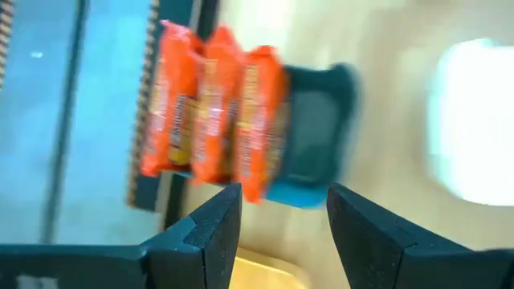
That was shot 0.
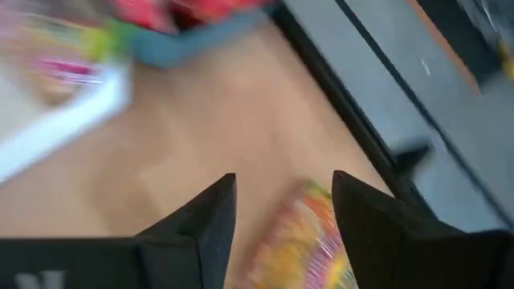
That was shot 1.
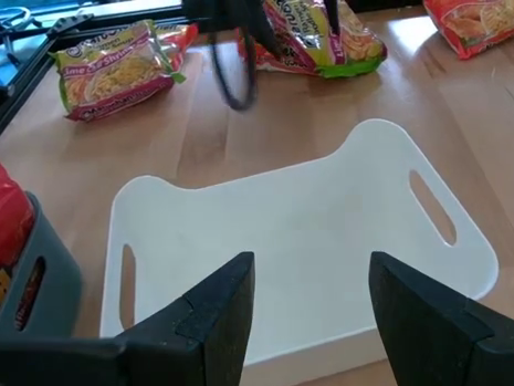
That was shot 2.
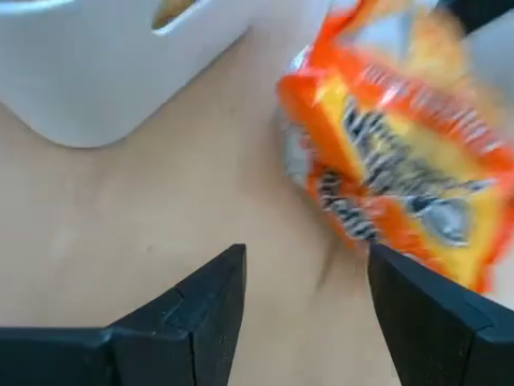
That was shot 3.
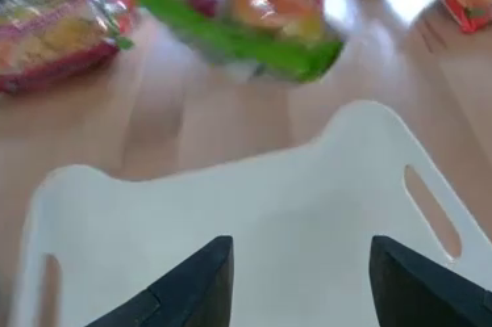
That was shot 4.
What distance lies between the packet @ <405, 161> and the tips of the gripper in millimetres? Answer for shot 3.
The Euclidean distance from the gripper fingertips to the packet @ <405, 161> is 60 mm.
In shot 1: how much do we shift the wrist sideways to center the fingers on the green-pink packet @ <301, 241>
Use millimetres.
With respect to the gripper tips, the lateral displacement of the green-pink packet @ <301, 241> is 30 mm to the right.
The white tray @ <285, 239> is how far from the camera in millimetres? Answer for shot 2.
Judging by eye, the white tray @ <285, 239> is 291 mm from the camera.
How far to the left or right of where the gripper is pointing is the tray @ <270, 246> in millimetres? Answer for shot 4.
I need to move sideways to line up with the tray @ <270, 246>, and the move is 4 mm to the left.
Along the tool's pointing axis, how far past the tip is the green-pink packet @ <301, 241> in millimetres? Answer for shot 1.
Counting only the direction the gripper points, the green-pink packet @ <301, 241> is ahead of the jaw tips by 91 mm.
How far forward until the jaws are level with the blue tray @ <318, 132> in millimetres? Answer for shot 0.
The axial distance from the jaws to the blue tray @ <318, 132> is 210 mm.
